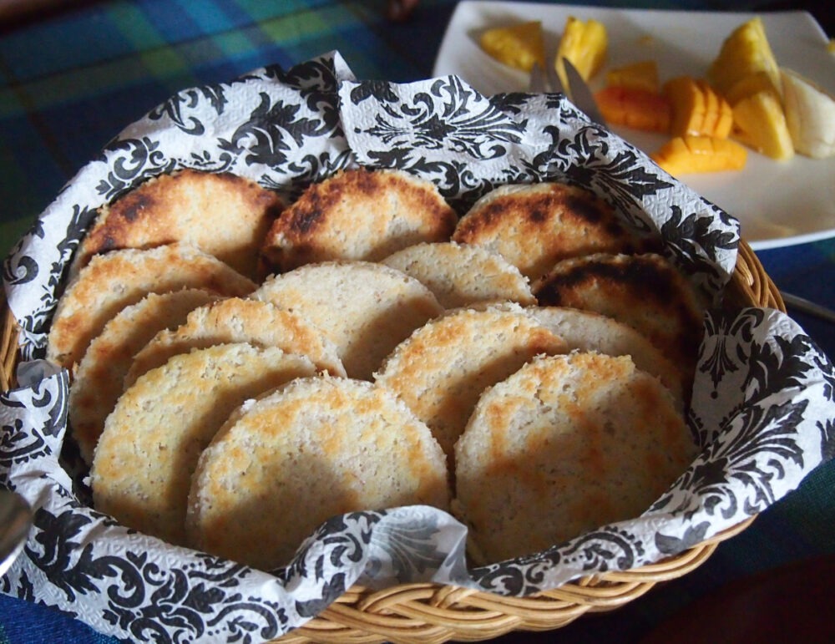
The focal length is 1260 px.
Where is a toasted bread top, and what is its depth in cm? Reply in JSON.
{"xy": [566, 453], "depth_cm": 46.3}
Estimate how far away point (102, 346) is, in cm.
49.0
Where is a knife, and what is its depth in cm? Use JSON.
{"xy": [582, 93], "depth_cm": 64.3}
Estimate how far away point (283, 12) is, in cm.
75.6
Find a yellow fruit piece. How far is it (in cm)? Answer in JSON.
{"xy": [700, 154], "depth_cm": 62.7}
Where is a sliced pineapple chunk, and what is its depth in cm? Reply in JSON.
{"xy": [745, 63], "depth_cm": 66.4}
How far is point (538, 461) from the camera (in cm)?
46.2
